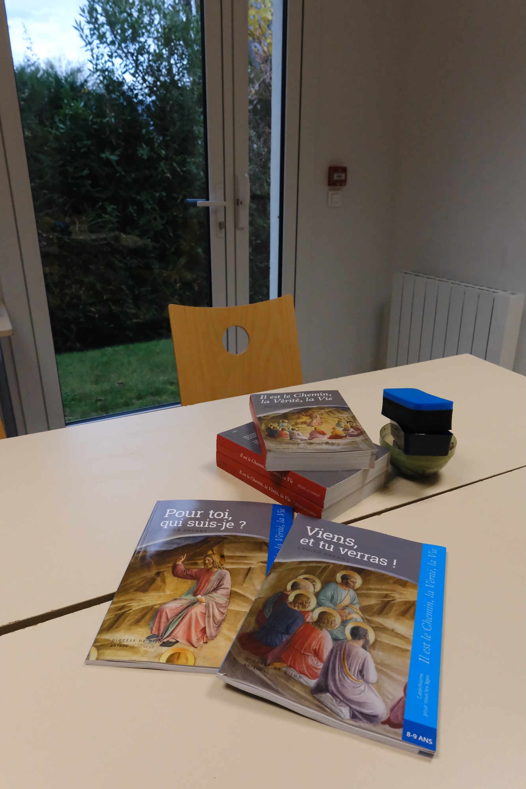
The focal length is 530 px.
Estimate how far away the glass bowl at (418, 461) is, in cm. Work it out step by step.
Opposite edges: (379, 441), (454, 454)
Actual size ≈ 13.3 cm
Apparent size = √((454 - 379)² + (454 - 441)²) = 76 px
Depth = focal length · actual size / apparent size = 530 · 13.3 / 76 = 92.8 cm
